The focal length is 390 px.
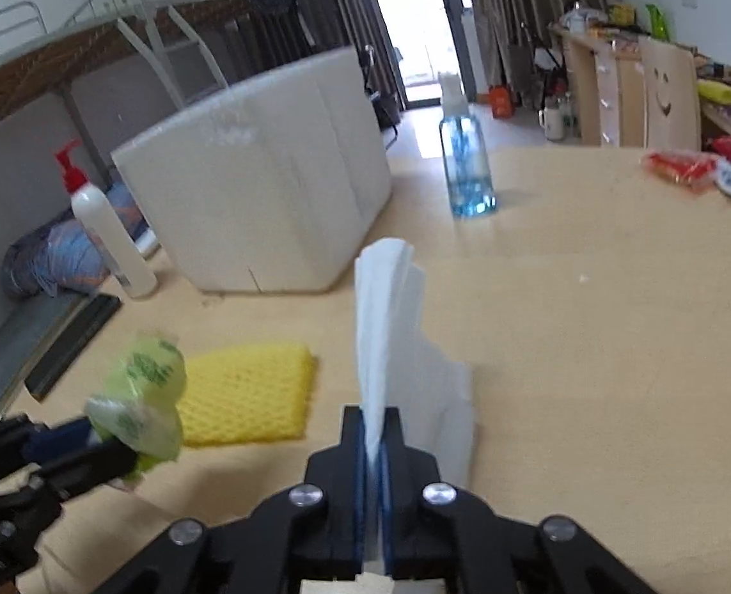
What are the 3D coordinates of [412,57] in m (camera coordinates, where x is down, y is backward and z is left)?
(-2.274, -3.192, -0.437)

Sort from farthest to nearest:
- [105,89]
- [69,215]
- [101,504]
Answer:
1. [105,89]
2. [69,215]
3. [101,504]

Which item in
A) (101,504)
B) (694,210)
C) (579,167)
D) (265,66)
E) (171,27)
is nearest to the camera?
(101,504)

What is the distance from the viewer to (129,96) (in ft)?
7.473

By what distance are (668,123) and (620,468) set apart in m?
0.907

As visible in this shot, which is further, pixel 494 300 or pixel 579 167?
pixel 579 167

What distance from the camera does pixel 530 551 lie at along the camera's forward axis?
5.9 cm

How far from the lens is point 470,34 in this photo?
2850 mm

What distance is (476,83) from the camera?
3.149 m

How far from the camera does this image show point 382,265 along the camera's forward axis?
143 mm

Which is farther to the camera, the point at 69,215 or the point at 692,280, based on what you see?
the point at 69,215

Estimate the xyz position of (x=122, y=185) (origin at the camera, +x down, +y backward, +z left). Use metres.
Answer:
(-0.493, -1.412, 1.048)

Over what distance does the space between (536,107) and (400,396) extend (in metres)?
3.316

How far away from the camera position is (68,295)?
1.262 metres

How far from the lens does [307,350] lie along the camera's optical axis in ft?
0.786

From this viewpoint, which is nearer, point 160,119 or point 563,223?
point 563,223

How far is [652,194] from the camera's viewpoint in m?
0.289

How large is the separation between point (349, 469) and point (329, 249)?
8.53 inches

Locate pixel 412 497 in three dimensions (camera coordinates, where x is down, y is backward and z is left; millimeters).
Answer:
(42, -75, -10)

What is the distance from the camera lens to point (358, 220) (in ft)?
1.069

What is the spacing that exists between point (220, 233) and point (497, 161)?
1.006 ft

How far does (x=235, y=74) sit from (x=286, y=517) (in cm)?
412.9

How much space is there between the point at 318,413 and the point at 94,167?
275.6cm
